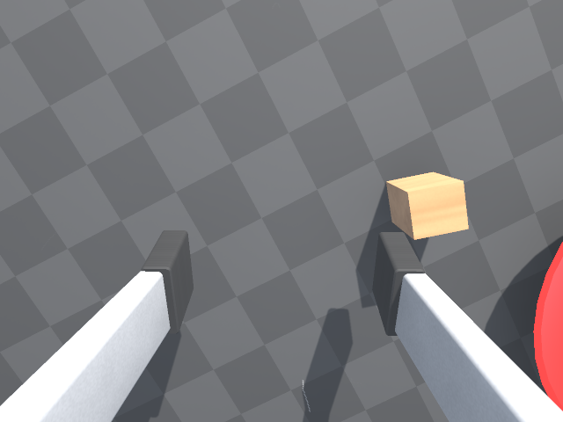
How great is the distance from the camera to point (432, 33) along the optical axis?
0.166 meters

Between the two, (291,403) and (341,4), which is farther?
(291,403)

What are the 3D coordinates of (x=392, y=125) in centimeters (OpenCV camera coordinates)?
(4.6, -3.6, 17.3)

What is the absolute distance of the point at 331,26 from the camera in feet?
0.540

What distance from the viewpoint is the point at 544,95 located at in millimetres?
173

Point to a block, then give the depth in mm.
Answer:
(427, 205), 152 mm

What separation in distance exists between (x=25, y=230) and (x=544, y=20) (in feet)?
0.758

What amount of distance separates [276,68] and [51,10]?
8.9cm

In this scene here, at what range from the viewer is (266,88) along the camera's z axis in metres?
0.169

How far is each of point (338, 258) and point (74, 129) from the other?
12.3cm

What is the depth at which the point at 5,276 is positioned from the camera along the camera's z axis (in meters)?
0.182

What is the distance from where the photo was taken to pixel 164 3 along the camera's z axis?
0.529ft

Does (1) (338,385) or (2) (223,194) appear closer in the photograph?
(2) (223,194)

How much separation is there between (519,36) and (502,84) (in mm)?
19

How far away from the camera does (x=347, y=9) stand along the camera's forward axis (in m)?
0.164

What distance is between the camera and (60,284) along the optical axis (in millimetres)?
183

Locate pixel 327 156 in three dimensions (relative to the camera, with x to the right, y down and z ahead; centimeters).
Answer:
(1.9, -2.3, 17.5)
